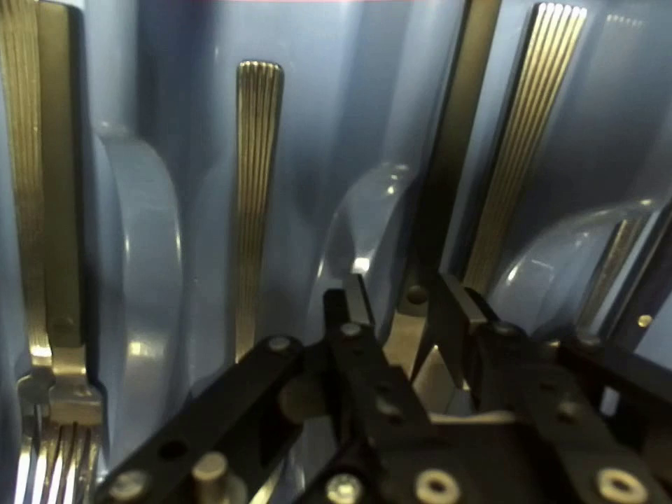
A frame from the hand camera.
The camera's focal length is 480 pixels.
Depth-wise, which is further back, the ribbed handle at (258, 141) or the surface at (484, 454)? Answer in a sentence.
It would be the ribbed handle at (258, 141).
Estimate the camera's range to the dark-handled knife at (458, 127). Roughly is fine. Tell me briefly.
15 centimeters or so.
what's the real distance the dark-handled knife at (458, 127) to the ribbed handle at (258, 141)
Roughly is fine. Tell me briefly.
Looks like 6 centimeters.
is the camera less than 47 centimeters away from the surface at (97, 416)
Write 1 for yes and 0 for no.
1
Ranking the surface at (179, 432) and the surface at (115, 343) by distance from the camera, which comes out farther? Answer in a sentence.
The surface at (115, 343) is the more distant one.
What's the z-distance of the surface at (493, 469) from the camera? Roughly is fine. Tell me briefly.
Somewhere near 8 centimeters.
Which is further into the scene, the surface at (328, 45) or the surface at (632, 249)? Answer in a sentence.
The surface at (632, 249), it's more distant.
